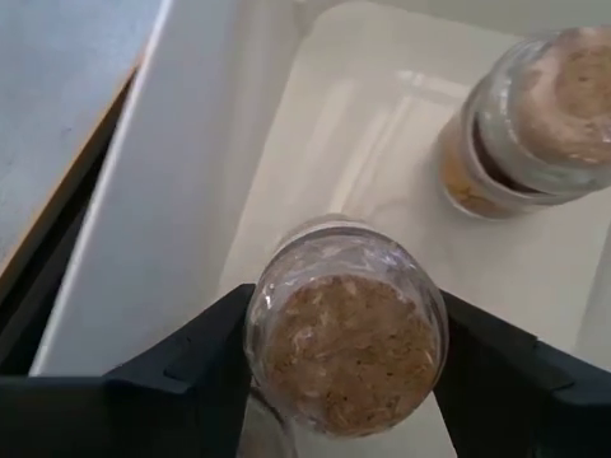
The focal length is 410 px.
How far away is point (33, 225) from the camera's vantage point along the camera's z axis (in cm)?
14.7

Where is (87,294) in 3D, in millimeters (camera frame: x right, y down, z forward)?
(-40, 12, 74)

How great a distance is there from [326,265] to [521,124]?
52mm

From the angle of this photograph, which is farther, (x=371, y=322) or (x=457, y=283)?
(x=457, y=283)

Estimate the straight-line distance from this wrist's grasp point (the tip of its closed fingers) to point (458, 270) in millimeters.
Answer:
54

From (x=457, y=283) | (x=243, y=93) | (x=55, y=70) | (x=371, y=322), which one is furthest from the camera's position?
(x=55, y=70)

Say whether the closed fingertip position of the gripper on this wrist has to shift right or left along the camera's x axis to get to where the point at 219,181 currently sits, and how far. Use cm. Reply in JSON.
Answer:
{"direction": "left", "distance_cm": 3.0}

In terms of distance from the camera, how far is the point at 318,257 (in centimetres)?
8.2

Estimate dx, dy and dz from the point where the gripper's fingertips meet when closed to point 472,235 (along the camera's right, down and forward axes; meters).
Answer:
(0.050, -0.018, 0.030)

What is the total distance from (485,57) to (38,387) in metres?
0.159

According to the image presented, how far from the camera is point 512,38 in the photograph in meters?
0.147

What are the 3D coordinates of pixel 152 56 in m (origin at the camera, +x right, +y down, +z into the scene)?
(-0.027, -0.030, 0.071)

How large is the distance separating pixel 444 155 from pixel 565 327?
0.225ft

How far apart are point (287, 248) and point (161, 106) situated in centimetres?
3.9

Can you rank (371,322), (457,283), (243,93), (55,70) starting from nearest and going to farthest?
1. (371,322)
2. (243,93)
3. (457,283)
4. (55,70)

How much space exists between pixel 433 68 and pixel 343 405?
4.73 inches

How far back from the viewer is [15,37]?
164 mm

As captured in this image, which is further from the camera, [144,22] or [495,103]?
[144,22]

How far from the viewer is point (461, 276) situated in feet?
0.456

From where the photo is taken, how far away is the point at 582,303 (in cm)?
13.6

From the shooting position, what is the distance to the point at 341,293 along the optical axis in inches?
2.95

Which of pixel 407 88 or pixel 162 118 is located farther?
pixel 407 88

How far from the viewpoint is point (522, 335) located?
0.252 ft

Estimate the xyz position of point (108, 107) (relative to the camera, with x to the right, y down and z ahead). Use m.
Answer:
(-0.076, -0.047, 0.156)

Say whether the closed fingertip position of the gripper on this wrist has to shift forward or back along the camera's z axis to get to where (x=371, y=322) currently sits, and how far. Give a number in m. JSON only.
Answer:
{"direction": "back", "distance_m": 0.034}

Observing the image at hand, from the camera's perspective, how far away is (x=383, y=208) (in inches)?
5.61

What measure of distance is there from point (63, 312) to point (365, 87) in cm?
12.0
